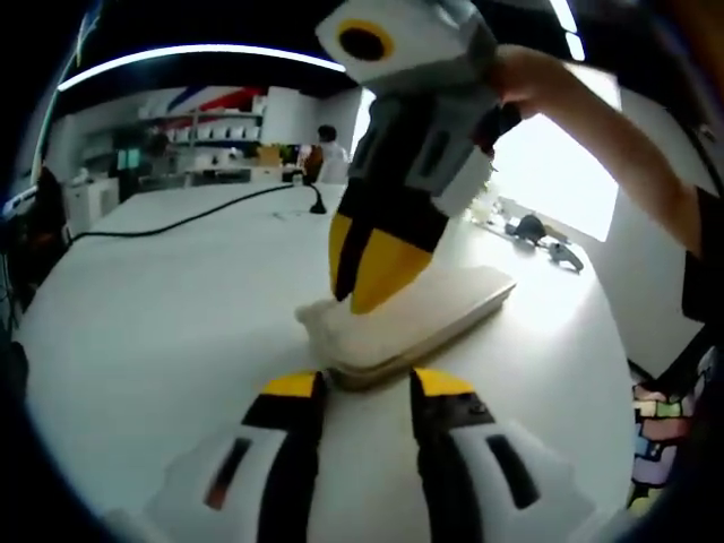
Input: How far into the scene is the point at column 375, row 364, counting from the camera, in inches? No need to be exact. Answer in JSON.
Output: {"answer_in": 4}
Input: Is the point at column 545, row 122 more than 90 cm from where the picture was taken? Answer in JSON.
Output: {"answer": true}
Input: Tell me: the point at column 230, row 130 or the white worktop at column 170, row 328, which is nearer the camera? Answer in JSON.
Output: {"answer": "white worktop at column 170, row 328"}
